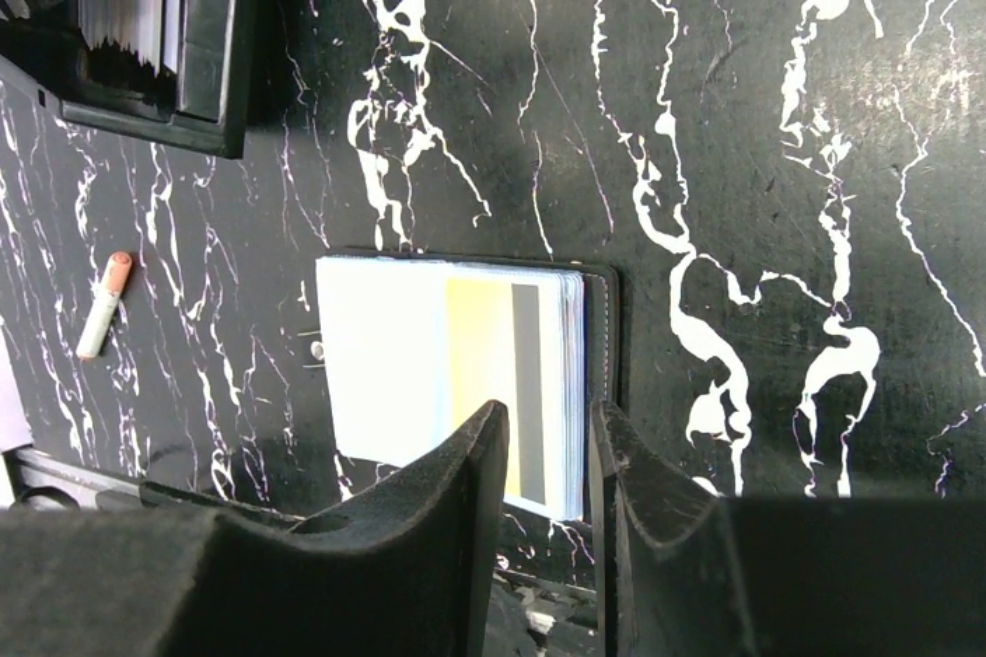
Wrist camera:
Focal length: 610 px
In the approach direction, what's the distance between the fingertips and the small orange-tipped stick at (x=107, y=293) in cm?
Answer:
Around 22.1 centimeters.
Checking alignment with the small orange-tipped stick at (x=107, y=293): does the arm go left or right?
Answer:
Left.
